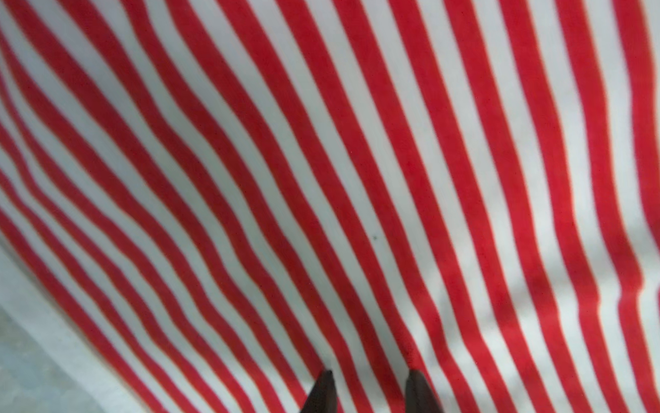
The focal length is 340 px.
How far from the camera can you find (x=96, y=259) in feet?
0.323

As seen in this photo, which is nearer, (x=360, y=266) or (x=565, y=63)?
(x=565, y=63)

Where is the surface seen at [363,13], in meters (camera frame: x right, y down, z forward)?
(0.007, -0.035, 0.065)

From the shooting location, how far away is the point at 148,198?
0.089 metres

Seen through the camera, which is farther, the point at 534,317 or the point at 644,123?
the point at 534,317

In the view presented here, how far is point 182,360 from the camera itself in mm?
109

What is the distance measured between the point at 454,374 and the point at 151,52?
0.106m

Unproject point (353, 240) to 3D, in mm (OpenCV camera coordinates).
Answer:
(6, 8, 84)

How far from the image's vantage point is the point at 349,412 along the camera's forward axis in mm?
107

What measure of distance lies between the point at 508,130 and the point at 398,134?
24mm

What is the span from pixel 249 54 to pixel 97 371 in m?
0.104

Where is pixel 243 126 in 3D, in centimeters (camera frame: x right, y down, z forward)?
(-1.9, -1.7, 7.8)

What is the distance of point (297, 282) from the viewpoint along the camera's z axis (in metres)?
0.091

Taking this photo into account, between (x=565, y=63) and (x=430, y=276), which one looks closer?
(x=565, y=63)

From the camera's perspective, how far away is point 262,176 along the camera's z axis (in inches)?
3.21

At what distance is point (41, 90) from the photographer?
83mm

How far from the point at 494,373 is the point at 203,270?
3.28 inches

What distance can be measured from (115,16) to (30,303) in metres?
0.082

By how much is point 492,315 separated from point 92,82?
10.7 centimetres

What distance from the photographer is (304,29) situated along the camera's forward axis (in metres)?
0.068

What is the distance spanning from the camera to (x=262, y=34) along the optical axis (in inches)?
2.76
